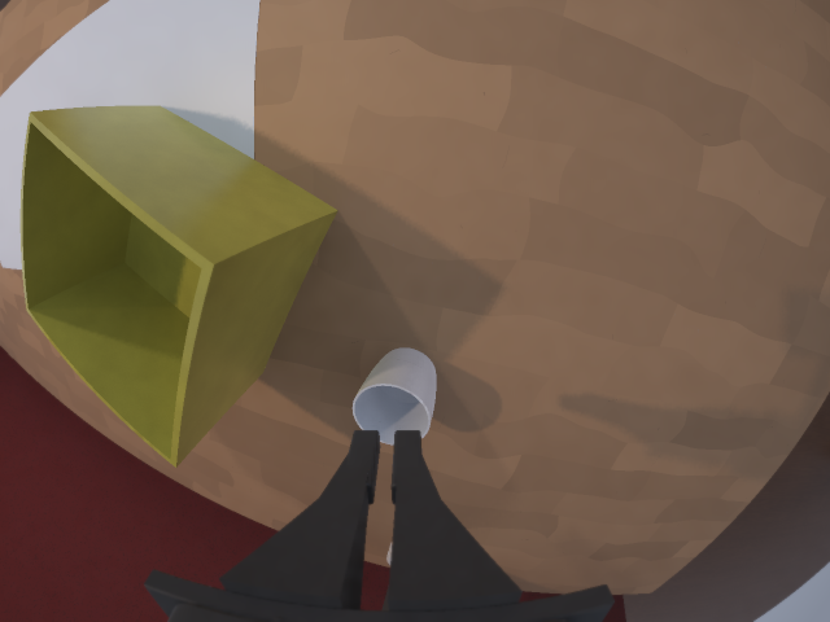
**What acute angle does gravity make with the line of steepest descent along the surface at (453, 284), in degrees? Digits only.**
90

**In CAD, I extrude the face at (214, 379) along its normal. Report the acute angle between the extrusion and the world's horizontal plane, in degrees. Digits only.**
0

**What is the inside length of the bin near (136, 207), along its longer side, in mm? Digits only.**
170

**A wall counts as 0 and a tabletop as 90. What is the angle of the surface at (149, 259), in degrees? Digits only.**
90

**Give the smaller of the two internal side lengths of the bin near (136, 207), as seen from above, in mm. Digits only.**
143

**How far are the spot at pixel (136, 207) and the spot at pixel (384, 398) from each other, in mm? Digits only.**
194

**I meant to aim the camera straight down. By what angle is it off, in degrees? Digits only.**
26

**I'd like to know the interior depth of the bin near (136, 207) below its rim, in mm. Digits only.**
111

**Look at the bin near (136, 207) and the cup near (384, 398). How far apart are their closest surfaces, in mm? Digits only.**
71

